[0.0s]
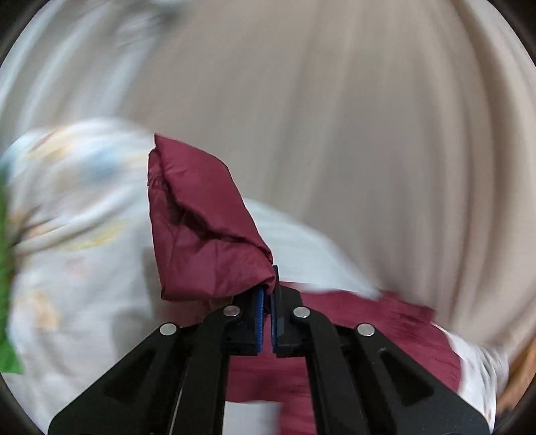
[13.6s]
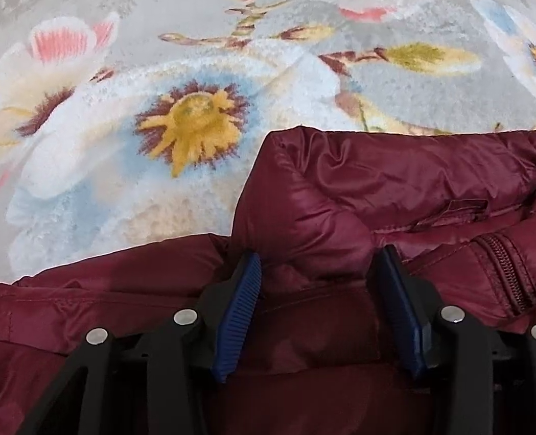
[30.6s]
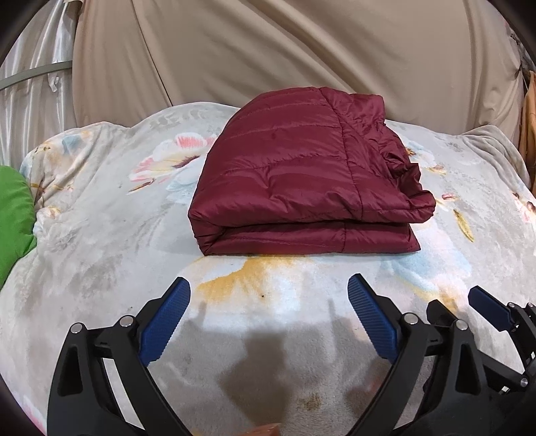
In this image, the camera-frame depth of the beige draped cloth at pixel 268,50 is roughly 37 centimeters.
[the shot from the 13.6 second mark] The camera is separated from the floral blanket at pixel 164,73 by 19 centimeters.
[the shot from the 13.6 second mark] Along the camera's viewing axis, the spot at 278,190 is 11 centimeters out.
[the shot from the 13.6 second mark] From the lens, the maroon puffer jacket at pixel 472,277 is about 10 centimeters away.
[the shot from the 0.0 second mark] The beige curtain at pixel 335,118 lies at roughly 30 centimeters from the camera.
